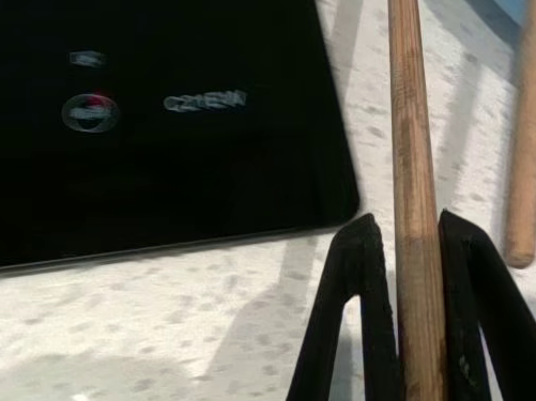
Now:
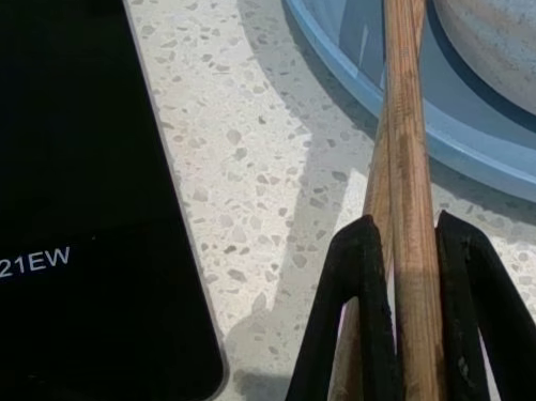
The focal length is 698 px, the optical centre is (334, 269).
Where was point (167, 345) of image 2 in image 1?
[316, 178]
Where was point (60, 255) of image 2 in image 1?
[232, 96]
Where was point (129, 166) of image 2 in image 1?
[291, 30]
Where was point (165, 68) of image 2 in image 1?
out of view
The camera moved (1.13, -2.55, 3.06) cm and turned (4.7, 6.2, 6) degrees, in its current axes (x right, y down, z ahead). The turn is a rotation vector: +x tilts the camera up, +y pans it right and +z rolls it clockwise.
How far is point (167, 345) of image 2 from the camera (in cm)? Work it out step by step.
Same point in image 1: (316, 178)
Lens distortion: small
With the camera's turn undone = (316, 178) rotated by (-4.7, -6.2, -6) degrees = (234, 241)
Disparity in y = 241 - 345 = -104 px
Pixels from centre = 241 - 269 = -28 px
Depth = (focal length * move down - pixels from centre * move ahead) / disparity = (698 * (-2.55) - (-28) * 3.06) / (-104) = (-1779.9 - (-85.68)) / (-104) = -1694.22 / (-104) = 16.3 cm
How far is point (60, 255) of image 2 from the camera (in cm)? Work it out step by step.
Same point in image 1: (232, 96)
Lens distortion: small
With the camera's turn undone = (232, 96) rotated by (-4.7, -6.2, -6) degrees = (141, 168)
Disparity in y = 168 - 255 = -87 px
Pixels from centre = 168 - 269 = -101 px
Depth = (focal length * move down - pixels from centre * move ahead) / disparity = (698 * (-2.55) - (-101) * 3.06) / (-87) = (-1779.9 - (-309.06)) / (-87) = -1470.84 / (-87) = 16.9 cm
